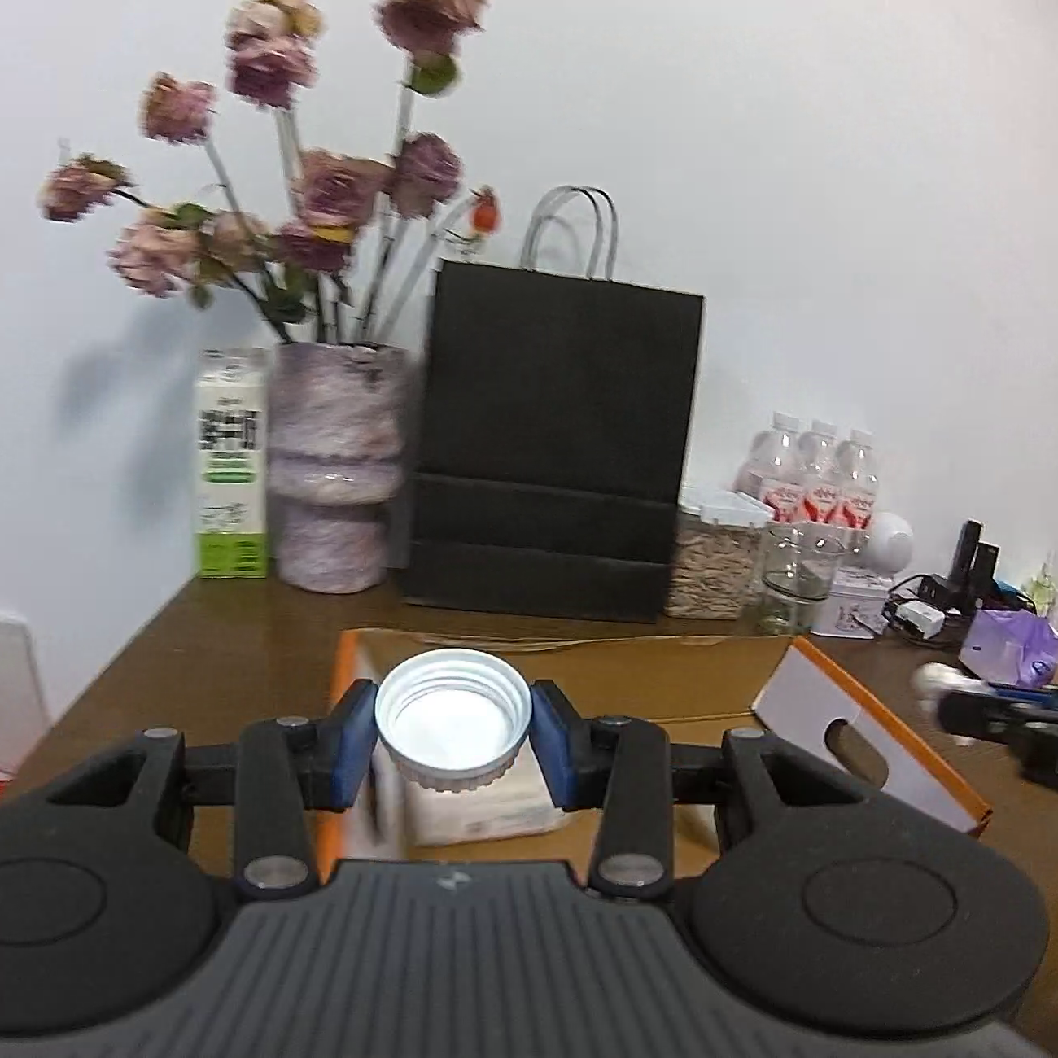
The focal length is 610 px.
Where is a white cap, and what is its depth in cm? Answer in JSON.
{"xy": [454, 722], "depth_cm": 13.1}
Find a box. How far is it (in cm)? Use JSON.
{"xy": [867, 734], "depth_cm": 31.4}
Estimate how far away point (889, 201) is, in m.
0.55
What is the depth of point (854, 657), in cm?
54.1
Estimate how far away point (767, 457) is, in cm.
64.1
